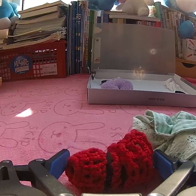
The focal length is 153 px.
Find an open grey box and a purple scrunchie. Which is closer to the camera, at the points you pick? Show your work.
Open grey box: pixel (144, 99), depth ≈ 32.2 cm
Purple scrunchie: pixel (117, 84), depth ≈ 35.8 cm
Comparison: 32.2 < 35.8
Closer to the camera: open grey box
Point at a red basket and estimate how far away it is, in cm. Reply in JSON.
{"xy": [28, 63], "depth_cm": 49.9}
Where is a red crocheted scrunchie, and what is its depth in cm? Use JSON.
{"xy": [111, 163], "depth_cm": 12.0}
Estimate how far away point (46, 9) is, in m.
0.401
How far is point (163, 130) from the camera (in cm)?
15.9
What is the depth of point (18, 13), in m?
0.401
